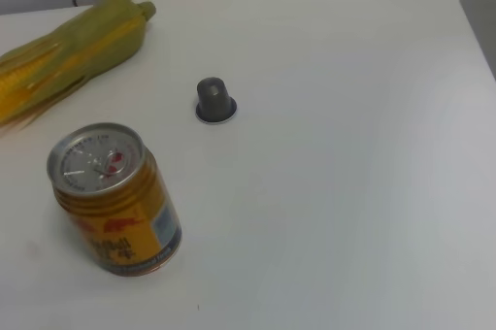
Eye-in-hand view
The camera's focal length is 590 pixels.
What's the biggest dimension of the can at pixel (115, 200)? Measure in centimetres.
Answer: Around 10.8 centimetres
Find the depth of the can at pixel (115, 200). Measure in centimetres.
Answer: Around 36.3 centimetres
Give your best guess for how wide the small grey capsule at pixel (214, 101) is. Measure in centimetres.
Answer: Around 3.3 centimetres
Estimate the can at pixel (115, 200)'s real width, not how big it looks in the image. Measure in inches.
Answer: Around 2.5 inches
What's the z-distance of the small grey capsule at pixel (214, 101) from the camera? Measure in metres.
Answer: Around 0.507 metres
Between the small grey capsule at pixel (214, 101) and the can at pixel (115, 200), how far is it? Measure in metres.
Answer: Around 0.176 metres
